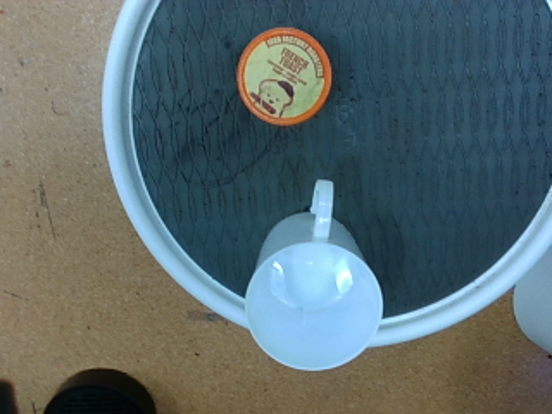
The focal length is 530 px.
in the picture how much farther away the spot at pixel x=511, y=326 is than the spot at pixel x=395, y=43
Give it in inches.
9.8 inches

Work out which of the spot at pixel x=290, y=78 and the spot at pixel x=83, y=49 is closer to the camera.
the spot at pixel x=290, y=78

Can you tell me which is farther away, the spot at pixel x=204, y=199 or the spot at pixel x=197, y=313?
the spot at pixel x=197, y=313

